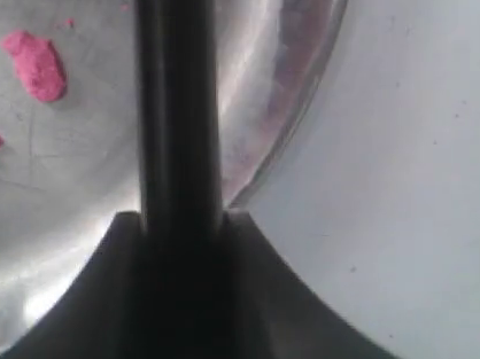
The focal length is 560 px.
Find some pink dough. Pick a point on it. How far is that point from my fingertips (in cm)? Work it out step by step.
Where the fingertips would meet: at (181, 295), depth: about 12.0 cm
Pink dough: at (39, 68), depth: about 16.4 cm
Forward = object depth - fingertip depth = 16.4 - 12.0 = 4.4 cm
Right of the fingertips: about -4.0 cm
Down from the fingertips: about -5.3 cm
Distance = sqrt(forward^2 + right^2 + down^2) = sqrt(4.4^2 + (-4.0)^2 + (-5.3)^2) = 8.0 cm
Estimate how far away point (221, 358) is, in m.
0.071
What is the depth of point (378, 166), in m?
0.175
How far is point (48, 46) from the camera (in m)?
0.162
